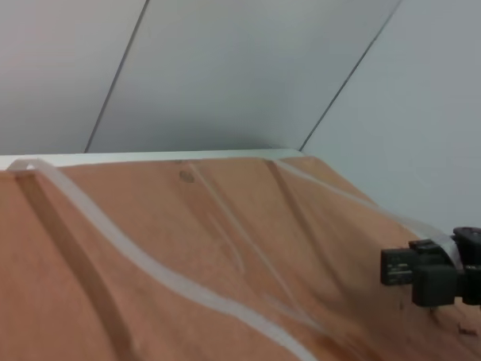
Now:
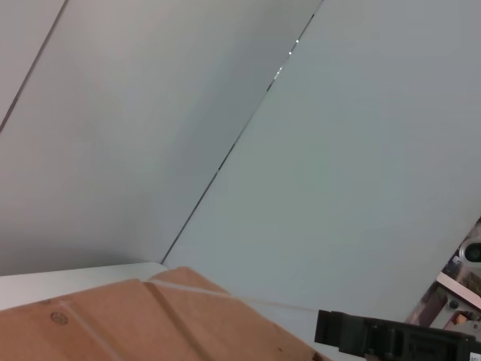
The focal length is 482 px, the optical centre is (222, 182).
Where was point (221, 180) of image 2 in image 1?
[373, 55]
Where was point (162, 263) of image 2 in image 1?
[300, 150]
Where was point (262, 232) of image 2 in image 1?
[420, 115]
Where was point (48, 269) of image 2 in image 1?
[194, 149]
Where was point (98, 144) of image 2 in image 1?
[243, 14]
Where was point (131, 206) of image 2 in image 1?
[274, 85]
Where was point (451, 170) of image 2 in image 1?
out of view
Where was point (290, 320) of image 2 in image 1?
[446, 211]
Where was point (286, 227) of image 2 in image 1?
[452, 108]
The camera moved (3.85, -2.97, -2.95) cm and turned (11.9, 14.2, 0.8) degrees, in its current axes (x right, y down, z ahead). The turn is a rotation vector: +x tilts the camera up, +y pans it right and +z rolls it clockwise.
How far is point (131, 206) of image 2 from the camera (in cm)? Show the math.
In image 1: (274, 85)
Lens distortion: small
With the camera's turn undone = (274, 85) rotated by (-11.9, -14.2, -0.8) degrees = (153, 187)
Shift in x = 153 − 131 = 22 px
Pixels from centre = 153 − 222 = -69 px
Depth = (focal length × move right − pixels from centre × move ahead) / shift = (482 × 3.85 − (-69) × (-2.95)) / 22 = (1855.7 − 203.55) / 22 = 1652.15 / 22 = 75.1 cm
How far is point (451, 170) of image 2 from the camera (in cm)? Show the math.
In image 1: out of view, so can't triangulate
Depth by eye ≈ 68.7 cm
